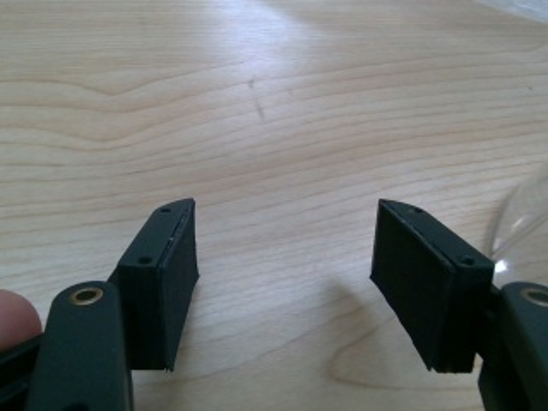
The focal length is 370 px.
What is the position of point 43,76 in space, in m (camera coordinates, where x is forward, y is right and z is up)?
(0.148, -0.095, 0.054)

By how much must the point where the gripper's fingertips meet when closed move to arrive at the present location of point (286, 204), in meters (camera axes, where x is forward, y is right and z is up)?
(0.016, 0.001, 0.008)

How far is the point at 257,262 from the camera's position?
0.117m

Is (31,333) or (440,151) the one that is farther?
(440,151)

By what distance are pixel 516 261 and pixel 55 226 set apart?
0.153 meters

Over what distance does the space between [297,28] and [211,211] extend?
0.377 ft

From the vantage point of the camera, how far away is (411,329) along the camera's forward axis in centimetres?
8.3

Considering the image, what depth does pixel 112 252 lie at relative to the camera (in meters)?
0.112

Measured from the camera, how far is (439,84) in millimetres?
177

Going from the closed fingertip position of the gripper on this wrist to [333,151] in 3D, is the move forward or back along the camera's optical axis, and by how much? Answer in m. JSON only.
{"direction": "forward", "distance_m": 0.032}

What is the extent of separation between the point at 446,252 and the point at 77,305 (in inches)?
2.64

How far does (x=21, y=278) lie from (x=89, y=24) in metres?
0.125

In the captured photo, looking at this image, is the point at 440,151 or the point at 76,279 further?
the point at 440,151

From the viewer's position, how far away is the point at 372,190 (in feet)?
0.454

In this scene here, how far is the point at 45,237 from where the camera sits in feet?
0.366

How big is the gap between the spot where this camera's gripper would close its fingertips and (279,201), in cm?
1.9

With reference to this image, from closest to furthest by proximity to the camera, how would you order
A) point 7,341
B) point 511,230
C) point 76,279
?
point 7,341, point 76,279, point 511,230

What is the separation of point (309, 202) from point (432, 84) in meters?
0.094

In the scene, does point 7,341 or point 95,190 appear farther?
point 95,190

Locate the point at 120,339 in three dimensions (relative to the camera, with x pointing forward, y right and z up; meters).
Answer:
(0.054, -0.023, -0.020)

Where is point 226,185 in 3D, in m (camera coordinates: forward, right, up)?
(0.131, -0.017, 0.007)

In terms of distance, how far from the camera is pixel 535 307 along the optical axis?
0.064 meters

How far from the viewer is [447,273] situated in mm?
69

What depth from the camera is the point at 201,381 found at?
0.319ft

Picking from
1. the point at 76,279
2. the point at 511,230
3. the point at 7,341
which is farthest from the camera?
the point at 511,230

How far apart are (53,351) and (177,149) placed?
9.5 centimetres

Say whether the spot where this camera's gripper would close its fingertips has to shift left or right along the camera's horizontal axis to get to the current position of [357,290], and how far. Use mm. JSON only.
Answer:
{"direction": "right", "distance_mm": 22}
